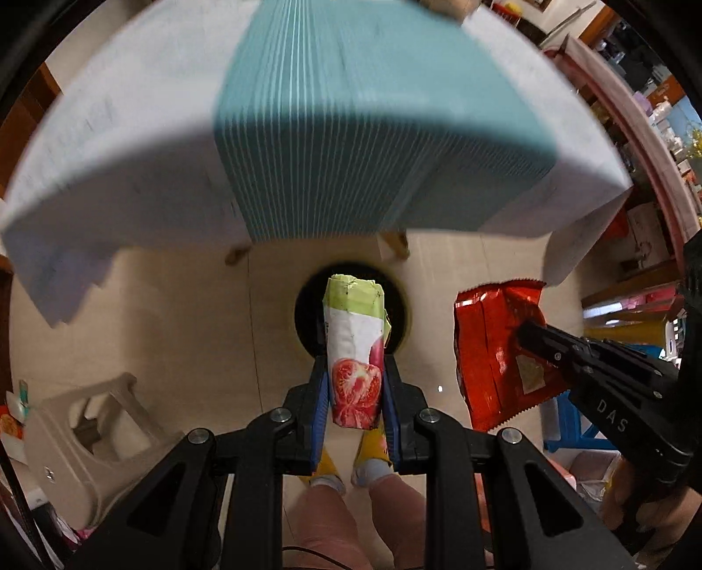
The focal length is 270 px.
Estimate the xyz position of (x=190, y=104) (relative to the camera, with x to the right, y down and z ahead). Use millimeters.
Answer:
(-82, -99, 94)

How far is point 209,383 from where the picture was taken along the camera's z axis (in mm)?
650

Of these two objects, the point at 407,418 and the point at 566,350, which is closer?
the point at 407,418

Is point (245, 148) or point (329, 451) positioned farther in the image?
point (329, 451)

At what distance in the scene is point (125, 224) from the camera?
0.134 metres

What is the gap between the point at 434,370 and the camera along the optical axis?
741 mm

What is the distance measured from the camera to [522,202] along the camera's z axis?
7.60 inches

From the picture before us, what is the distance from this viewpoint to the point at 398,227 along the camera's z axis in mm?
224

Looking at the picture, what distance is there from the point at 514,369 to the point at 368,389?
0.105m

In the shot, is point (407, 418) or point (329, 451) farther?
point (329, 451)

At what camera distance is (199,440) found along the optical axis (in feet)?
0.209

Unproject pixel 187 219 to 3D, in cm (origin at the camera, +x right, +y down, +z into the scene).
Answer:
(-11.0, -5.2, 15.4)

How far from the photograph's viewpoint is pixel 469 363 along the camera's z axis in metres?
0.153

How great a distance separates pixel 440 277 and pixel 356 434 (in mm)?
522

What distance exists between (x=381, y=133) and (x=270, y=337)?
2.143ft

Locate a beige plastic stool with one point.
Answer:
(78, 443)

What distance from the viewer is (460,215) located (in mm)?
211

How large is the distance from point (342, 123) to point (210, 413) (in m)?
0.769
